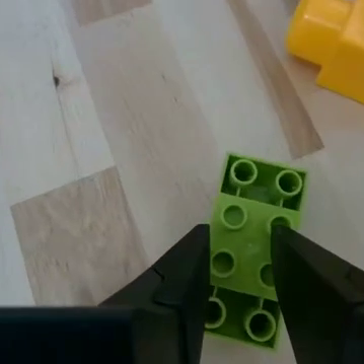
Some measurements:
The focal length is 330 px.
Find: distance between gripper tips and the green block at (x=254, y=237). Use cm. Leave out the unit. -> 0.6
